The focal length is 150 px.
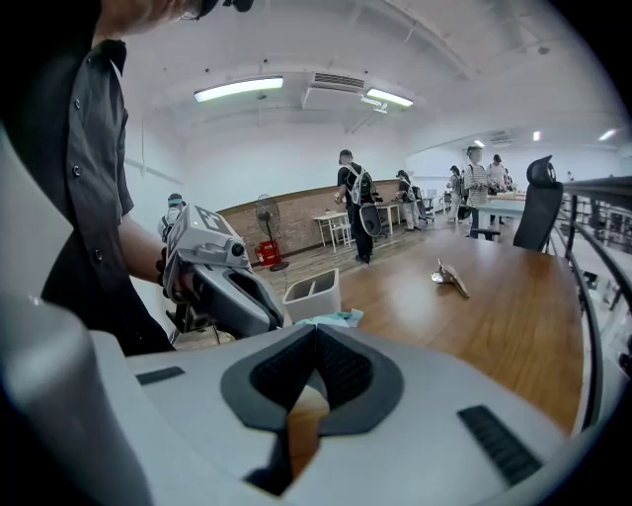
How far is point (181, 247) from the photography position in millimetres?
129

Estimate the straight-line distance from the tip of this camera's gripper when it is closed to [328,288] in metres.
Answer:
0.249

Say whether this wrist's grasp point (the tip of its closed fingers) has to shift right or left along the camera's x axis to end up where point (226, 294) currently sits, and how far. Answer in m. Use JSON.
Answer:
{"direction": "left", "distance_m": 0.071}

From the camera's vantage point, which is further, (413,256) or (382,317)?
(413,256)

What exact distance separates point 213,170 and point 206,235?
139.67 inches

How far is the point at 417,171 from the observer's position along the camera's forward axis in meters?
3.838

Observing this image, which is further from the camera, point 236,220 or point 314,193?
point 314,193

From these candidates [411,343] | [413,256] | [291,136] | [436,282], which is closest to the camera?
[411,343]

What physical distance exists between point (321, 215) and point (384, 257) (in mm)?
1864

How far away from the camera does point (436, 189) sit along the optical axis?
4022 mm

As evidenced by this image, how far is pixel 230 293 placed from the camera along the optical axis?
11.9 centimetres

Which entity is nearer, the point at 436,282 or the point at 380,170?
the point at 436,282

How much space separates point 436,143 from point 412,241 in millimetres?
2692

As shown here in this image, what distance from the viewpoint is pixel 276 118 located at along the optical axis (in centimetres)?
252.5

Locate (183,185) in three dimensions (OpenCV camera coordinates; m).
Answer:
(-2.820, -1.364, 2.397)

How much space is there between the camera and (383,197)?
3906 millimetres

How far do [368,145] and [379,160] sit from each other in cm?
50.6

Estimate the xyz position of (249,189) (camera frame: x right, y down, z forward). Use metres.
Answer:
(-1.414, -1.284, 2.899)

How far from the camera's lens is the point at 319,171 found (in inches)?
127.86

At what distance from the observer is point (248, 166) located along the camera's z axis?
2.772 metres

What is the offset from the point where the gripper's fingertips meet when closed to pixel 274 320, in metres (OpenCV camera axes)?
(-0.029, 0.009, 0.012)

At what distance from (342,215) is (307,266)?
4.436 feet

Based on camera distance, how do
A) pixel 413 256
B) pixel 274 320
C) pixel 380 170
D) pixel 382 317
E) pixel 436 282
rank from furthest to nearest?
1. pixel 380 170
2. pixel 413 256
3. pixel 436 282
4. pixel 382 317
5. pixel 274 320

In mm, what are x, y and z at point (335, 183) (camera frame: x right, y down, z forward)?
(482, -1608, 3428)

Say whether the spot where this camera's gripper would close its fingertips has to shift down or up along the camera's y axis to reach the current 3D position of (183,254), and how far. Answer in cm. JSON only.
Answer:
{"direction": "up", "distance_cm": 4.7}

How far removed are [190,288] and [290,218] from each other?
10.993 feet

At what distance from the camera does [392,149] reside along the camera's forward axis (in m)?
3.582
